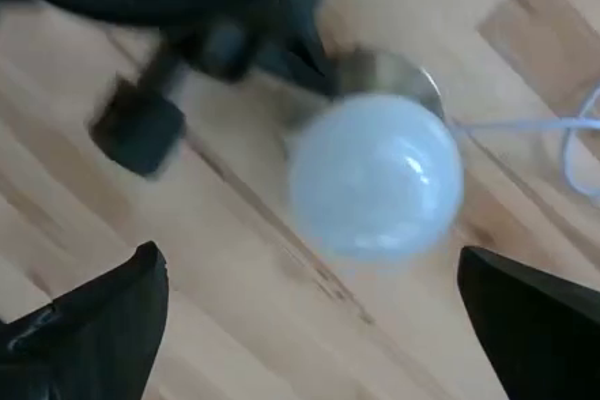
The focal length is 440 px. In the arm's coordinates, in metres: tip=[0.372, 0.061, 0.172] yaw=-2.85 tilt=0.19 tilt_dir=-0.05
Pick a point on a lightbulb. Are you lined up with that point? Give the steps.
Lightbulb: pixel (374, 177)
Going straight down, the gripper lands at: (328, 203)
Offset right in the picture ~ 0.015 m
Offset up in the picture ~ 0.010 m
Picture right, in the arm's axes = (cos(yaw), sin(yaw)) = (cos(-2.85), sin(-2.85)) = (-0.958, -0.287)
Picture up, in the arm's axes = (-sin(yaw), cos(yaw)) = (0.287, -0.958)
Move = offset right * picture right + offset up * picture up = 0.015 * (-0.958, -0.287) + 0.010 * (0.287, -0.958) = (-0.011, -0.014) m
Goal = tip + move = (0.372, 0.061) + (-0.011, -0.014) = (0.361, 0.047) m
Length of the move = sqrt((-0.011)**2 + (-0.014)**2) = 0.018 m
Lined up (within 0.02 m)? 0.018 < 0.02, so yes
